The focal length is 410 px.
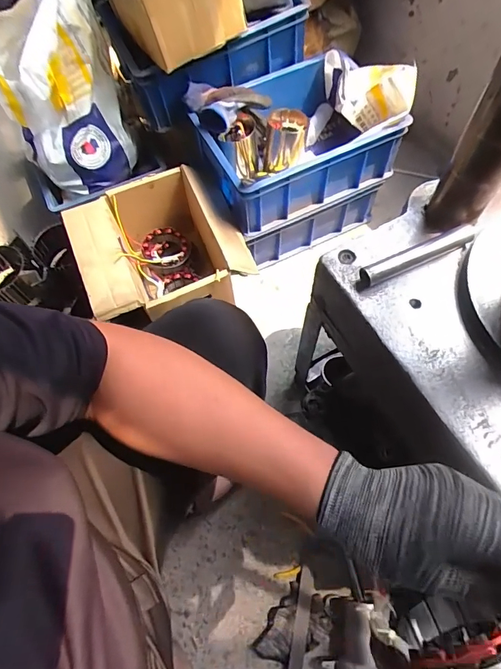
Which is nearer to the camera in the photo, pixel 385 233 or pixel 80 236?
pixel 385 233

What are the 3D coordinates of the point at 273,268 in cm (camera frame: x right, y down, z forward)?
(5.9, -16.8, 105.0)

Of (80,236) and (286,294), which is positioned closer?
(80,236)

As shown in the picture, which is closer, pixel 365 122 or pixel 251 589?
pixel 251 589

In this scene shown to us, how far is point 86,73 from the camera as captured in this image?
0.842 meters

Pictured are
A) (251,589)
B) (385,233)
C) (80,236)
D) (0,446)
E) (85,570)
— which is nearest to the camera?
(0,446)

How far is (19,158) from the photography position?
1.196 m

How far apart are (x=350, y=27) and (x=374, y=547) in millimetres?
1282

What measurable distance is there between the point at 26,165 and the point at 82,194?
333 mm

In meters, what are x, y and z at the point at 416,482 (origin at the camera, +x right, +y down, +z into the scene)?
(0.124, 0.110, 0.309)

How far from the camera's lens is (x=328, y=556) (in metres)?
0.757

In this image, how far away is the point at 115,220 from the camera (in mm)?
868

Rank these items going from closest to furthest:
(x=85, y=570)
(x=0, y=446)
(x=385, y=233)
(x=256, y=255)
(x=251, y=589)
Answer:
1. (x=0, y=446)
2. (x=85, y=570)
3. (x=385, y=233)
4. (x=251, y=589)
5. (x=256, y=255)

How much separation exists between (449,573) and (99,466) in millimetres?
332

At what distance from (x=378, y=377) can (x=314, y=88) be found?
2.298 ft

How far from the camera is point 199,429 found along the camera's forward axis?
343 millimetres

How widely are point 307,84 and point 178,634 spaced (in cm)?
115.7

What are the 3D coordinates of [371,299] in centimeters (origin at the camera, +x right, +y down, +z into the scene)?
(14.6, -4.3, 50.1)

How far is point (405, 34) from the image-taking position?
1102mm

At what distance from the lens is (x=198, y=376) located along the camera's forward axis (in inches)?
14.27

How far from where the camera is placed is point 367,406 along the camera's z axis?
0.757 meters

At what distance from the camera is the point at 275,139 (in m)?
0.899

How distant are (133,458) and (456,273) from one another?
436 millimetres
